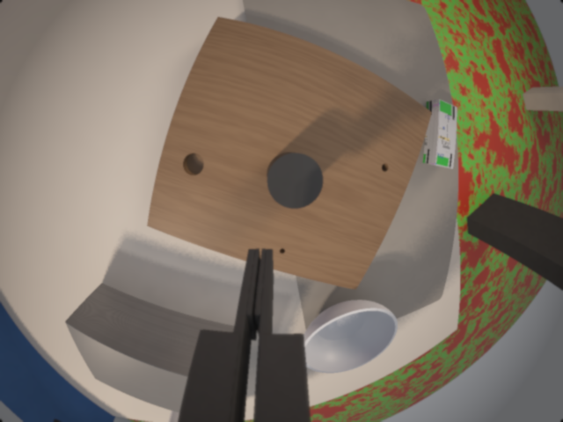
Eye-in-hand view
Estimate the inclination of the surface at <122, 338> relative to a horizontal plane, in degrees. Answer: 90
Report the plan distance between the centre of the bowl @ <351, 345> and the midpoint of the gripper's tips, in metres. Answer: 0.173
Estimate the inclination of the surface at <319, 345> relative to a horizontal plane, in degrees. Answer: 47
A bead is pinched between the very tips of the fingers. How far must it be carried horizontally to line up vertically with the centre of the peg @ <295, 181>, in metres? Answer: 0.043
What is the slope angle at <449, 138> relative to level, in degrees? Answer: 0
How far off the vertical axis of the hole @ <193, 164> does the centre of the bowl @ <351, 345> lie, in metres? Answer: 0.243
